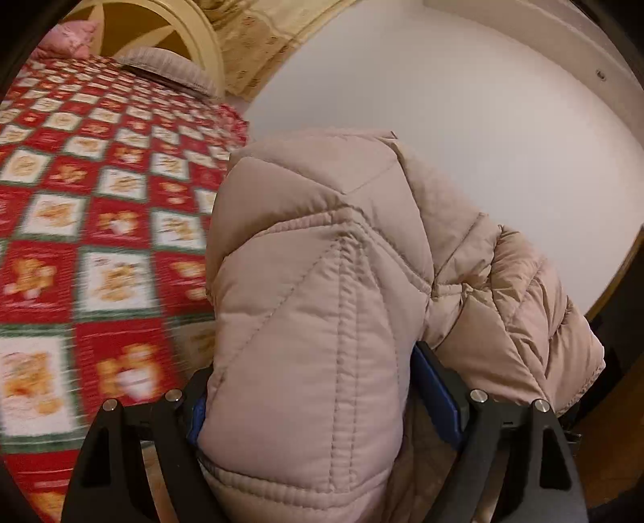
Camera distance of the beige quilted puffer jacket near (322, 281)? 7.8 cm
Give a pixel on the white wall, and its distance along the optical axis in cm. (462, 100), 106.1 cm
Which of the spot at (178, 198) and the spot at (460, 118) is at the greater distance from the camera? the spot at (460, 118)
